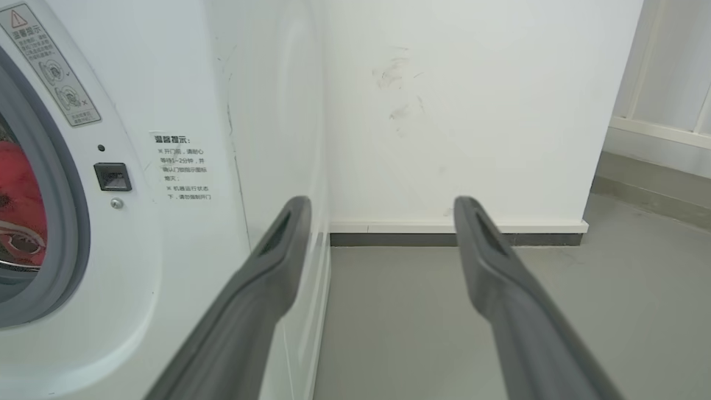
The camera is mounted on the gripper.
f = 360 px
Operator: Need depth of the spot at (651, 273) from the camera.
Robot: 0.869 metres
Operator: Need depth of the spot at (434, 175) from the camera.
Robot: 0.906 metres
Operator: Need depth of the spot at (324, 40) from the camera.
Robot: 0.774 metres
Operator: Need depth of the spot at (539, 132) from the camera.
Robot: 0.844 metres
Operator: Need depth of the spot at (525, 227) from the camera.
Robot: 0.952 metres
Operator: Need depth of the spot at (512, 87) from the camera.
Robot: 0.798 metres
